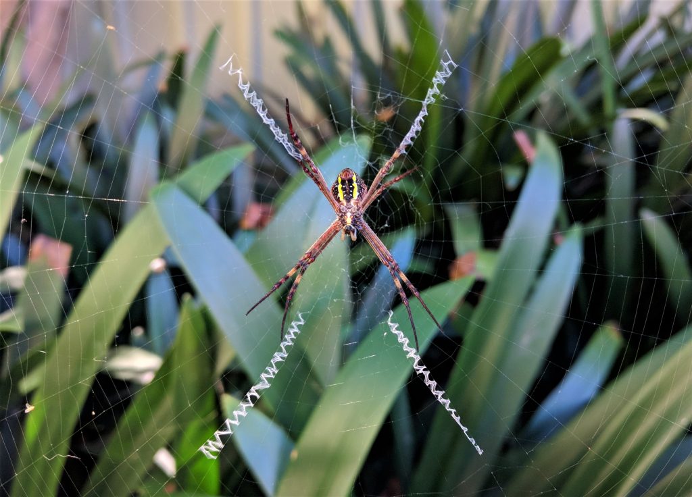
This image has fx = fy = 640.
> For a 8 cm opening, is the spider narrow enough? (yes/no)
Yes
